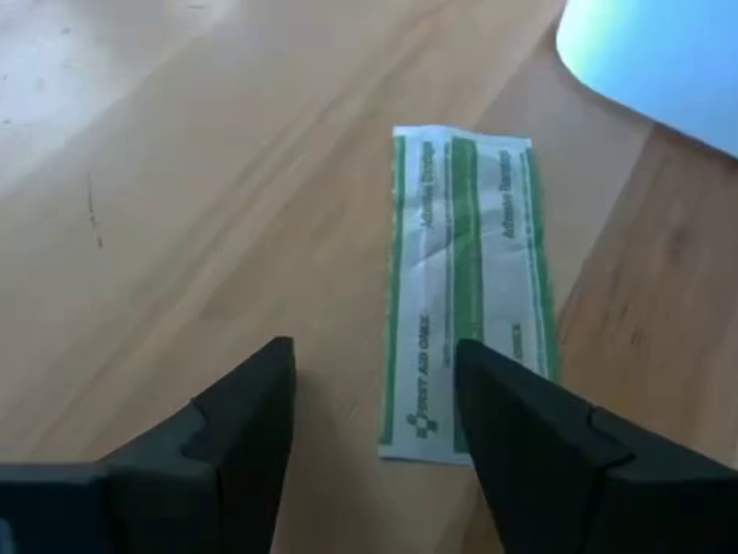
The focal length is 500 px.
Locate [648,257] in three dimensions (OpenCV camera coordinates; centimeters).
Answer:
(6.9, -0.5, 12.7)

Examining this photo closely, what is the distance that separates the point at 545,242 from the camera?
0.126m

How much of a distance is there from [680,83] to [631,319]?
0.069 metres

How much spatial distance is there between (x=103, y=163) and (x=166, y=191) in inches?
0.76

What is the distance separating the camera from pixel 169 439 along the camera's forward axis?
0.198 ft

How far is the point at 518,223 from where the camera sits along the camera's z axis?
0.415 ft

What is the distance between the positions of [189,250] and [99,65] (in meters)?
0.069

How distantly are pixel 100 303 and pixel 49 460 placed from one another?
3.4cm

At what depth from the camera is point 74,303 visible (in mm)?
107

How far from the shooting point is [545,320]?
11.6 centimetres

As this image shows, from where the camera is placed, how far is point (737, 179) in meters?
0.141

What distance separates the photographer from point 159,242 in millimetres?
116

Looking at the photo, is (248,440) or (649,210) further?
(649,210)

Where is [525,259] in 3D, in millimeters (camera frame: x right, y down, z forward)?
(37, -4, 122)

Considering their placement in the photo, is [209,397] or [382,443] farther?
[382,443]

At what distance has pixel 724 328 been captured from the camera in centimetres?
12.0

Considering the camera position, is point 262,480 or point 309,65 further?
point 309,65

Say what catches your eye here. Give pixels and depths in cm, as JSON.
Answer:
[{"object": "bandage strip", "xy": [468, 285], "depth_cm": 11.8}]
